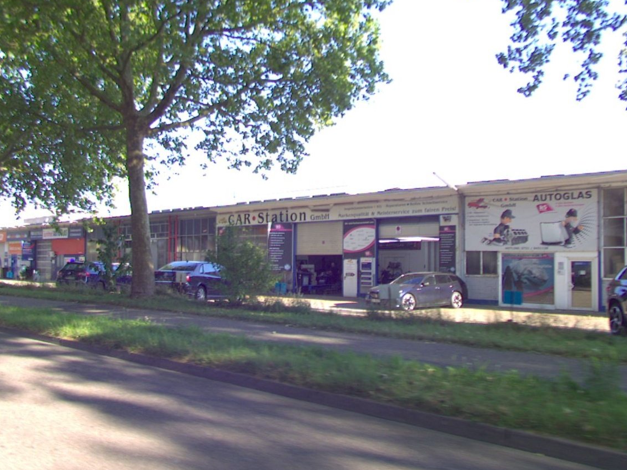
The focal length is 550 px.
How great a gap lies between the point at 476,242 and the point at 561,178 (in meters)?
4.32

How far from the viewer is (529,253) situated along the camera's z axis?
23.8 metres

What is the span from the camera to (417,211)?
27376mm

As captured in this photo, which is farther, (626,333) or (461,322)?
(461,322)

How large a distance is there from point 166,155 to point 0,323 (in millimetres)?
12350

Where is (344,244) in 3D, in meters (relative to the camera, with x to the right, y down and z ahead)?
(1.65, 0.52, 29.77)

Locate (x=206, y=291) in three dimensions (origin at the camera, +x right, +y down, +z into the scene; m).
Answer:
(-3.65, 1.85, 18.65)

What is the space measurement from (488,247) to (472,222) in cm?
353

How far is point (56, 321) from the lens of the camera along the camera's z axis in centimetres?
1014

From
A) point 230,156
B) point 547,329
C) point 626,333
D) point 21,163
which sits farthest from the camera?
point 21,163

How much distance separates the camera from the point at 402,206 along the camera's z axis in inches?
1087

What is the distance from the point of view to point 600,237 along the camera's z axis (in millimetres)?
22073

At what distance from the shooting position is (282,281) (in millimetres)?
13876

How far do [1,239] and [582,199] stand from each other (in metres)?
57.5

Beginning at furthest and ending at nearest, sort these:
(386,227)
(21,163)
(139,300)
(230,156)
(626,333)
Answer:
(21,163) → (386,227) → (230,156) → (139,300) → (626,333)

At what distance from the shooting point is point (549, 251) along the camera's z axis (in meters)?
23.3

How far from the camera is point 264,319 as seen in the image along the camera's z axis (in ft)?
35.2

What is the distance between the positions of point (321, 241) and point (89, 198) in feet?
44.2

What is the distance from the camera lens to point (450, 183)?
25.6 meters

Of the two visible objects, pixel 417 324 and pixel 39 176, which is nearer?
pixel 417 324

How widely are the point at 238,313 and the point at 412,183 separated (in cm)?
1675

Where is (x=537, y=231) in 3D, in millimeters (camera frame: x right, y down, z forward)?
(9364, -160, 23547)

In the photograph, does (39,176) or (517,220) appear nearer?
(517,220)
